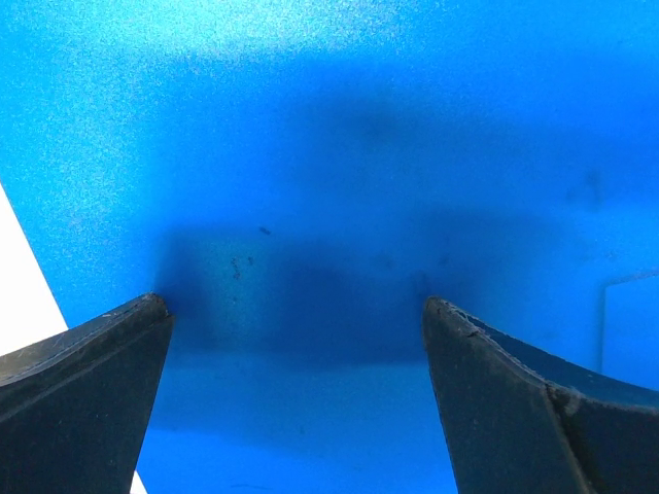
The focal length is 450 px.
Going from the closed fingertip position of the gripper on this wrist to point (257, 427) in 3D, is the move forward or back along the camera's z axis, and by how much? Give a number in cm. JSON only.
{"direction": "forward", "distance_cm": 2.1}

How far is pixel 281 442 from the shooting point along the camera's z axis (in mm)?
173

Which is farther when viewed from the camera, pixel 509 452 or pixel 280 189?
pixel 280 189

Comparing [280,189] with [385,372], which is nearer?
[280,189]

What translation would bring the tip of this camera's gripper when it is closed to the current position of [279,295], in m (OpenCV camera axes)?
(-0.004, -0.002, 0.002)

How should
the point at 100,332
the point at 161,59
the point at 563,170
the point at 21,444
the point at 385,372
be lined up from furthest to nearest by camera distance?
the point at 385,372 > the point at 563,170 > the point at 161,59 > the point at 100,332 > the point at 21,444

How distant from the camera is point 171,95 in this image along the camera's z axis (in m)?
0.12

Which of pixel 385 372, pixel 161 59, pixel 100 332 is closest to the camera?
pixel 100 332

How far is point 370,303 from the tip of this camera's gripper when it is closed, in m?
0.03

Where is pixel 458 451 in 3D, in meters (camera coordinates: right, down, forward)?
(0.032, 0.051, 0.112)

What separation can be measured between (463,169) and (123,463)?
0.13 metres

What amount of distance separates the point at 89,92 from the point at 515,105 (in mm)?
123

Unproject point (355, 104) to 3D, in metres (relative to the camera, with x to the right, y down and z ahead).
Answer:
(0.008, -0.041, 0.130)

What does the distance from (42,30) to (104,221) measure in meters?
0.06

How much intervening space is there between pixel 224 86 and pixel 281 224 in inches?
1.74

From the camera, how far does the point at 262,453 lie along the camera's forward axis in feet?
0.57

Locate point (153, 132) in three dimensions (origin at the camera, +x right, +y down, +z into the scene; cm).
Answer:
(-5.2, -3.4, 12.8)

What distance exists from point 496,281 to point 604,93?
0.07 meters

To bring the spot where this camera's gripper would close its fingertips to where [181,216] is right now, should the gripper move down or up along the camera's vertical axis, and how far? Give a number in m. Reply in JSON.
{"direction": "up", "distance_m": 0.028}

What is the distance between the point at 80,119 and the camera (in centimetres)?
12.5

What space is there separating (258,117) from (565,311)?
0.407 feet

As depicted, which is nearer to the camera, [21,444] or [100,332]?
[21,444]

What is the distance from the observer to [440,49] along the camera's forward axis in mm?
127

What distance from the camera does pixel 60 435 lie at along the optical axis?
0.08 meters

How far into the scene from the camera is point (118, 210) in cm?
13.6

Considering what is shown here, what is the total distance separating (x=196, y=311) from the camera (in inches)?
5.91

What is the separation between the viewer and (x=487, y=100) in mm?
133
